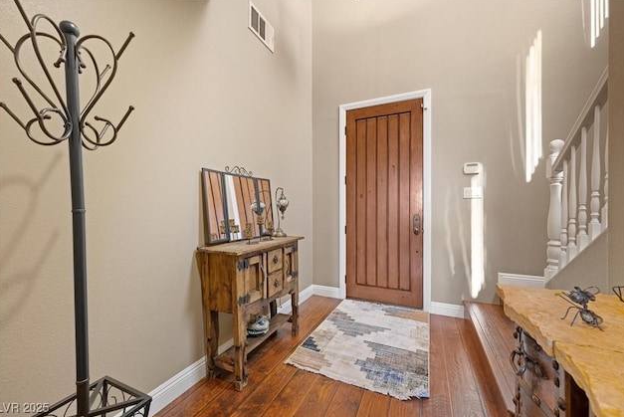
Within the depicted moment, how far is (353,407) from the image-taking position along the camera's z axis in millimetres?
1564

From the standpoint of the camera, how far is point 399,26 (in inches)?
122

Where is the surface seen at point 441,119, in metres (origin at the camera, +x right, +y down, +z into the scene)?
(1.44, -0.99, 2.92)

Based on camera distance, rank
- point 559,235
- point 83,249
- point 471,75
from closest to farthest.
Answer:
point 83,249 < point 559,235 < point 471,75

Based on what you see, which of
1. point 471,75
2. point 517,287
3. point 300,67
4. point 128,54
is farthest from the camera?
point 300,67

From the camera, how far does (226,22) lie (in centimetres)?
208

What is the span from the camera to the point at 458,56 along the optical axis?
2.85 m

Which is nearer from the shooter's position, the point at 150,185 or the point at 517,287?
the point at 517,287

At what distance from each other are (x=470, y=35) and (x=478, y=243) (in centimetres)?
222

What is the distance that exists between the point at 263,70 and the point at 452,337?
10.1 feet

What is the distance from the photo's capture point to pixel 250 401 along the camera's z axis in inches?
63.2

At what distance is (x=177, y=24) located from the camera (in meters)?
1.66

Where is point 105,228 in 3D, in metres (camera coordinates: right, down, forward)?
(-1.01, 0.10, 1.29)

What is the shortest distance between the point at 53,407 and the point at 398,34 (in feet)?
13.1

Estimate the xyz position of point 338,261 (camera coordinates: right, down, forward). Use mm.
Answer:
(353, 693, 3451)

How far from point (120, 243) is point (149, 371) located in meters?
0.76

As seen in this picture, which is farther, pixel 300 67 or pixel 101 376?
pixel 300 67

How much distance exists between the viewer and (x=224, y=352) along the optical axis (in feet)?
6.33

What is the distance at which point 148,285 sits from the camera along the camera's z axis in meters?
1.49

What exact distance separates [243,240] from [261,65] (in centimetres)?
168

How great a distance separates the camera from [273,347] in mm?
2217

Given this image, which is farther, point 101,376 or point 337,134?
point 337,134

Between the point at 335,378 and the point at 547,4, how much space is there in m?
3.84
